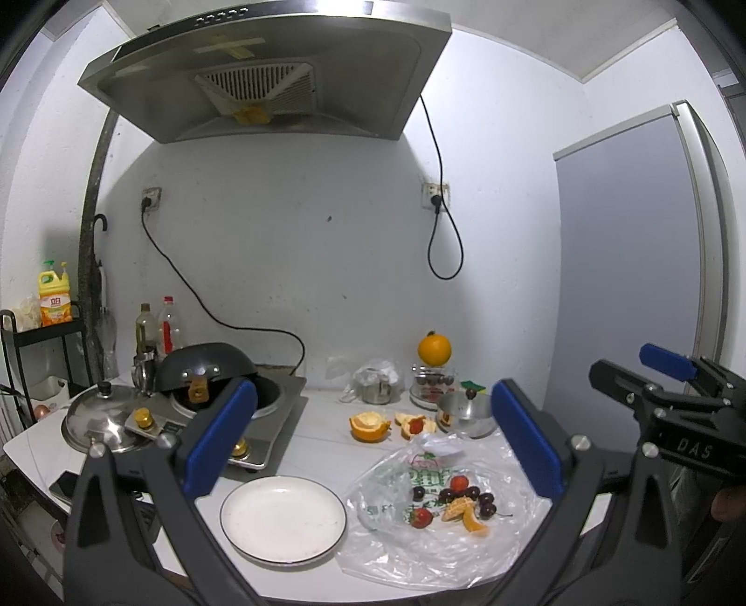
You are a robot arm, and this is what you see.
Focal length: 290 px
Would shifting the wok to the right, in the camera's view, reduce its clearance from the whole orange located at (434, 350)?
Yes.
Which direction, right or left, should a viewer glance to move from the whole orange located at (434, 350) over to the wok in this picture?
Left.
